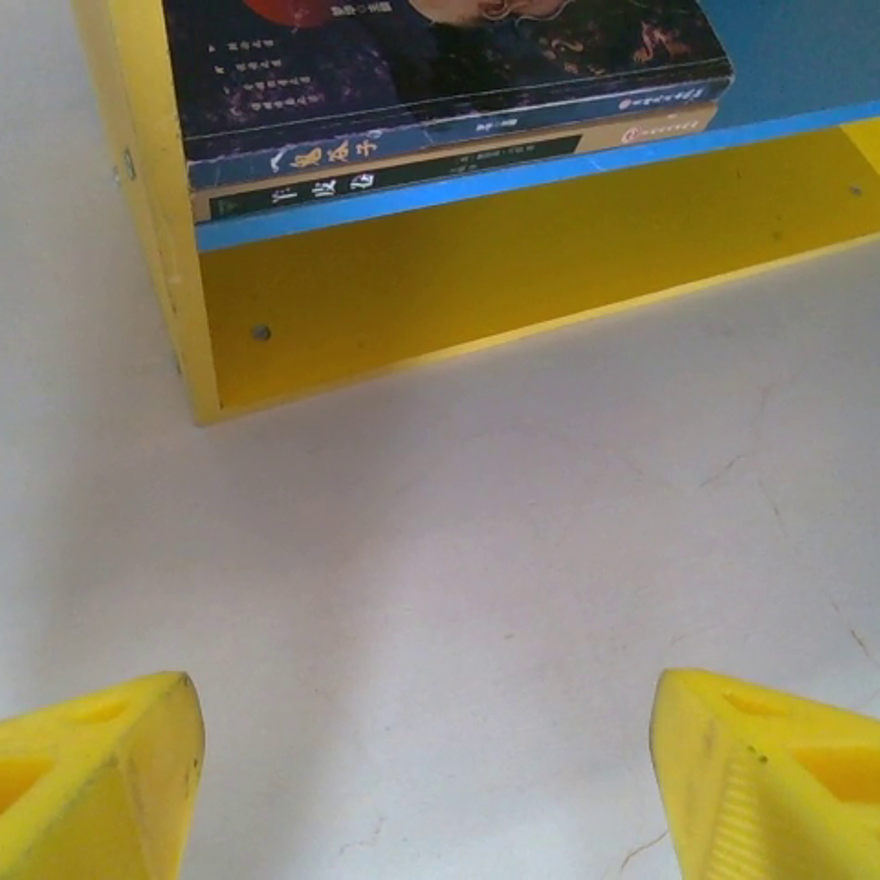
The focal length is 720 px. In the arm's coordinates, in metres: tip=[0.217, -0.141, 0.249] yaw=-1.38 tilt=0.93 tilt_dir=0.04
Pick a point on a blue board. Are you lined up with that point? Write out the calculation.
Blue board: at (820, 63)
Spot straight below the gripper: (316, 775)
Gap right in the image: about 0.204 m
Gap up in the image: about 0.292 m
Image right, in the arm's axes = (cos(yaw), sin(yaw)) = (cos(-1.38), sin(-1.38)) = (0.190, -0.982)
Image up, in the arm's axes = (-sin(yaw), cos(yaw)) = (0.982, 0.190)
Move = gap right * image right + gap up * image up = 0.204 * (0.190, -0.982) + 0.292 * (0.982, 0.190) = (0.326, -0.145) m
Goal = tip + move = (0.217, -0.141) + (0.326, -0.145) = (0.543, -0.286) m
Length of the move = sqrt(0.326^2 + (-0.145)^2) = 0.357 m
Lined up (within 0.02 m)? 0.357 >= 0.02, so no
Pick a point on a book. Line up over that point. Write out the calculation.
Book: at (307, 187)
Spot straight below the gripper: (316, 775)
Gap right in the image: about -0.022 m
Gap up in the image: about 0.169 m
Image right, in the arm's axes = (cos(yaw), sin(yaw)) = (cos(-1.38), sin(-1.38)) = (0.190, -0.982)
Image up, in the arm's axes = (-sin(yaw), cos(yaw)) = (0.982, 0.190)
Move = gap right * image right + gap up * image up = -0.022 * (0.190, -0.982) + 0.169 * (0.982, 0.190) = (0.162, 0.054) m
Goal = tip + move = (0.217, -0.141) + (0.162, 0.054) = (0.379, -0.087) m
Length of the move = sqrt(0.162^2 + 0.054^2) = 0.171 m
Already lined up (within 0.02 m)? 0.171 >= 0.02, so no
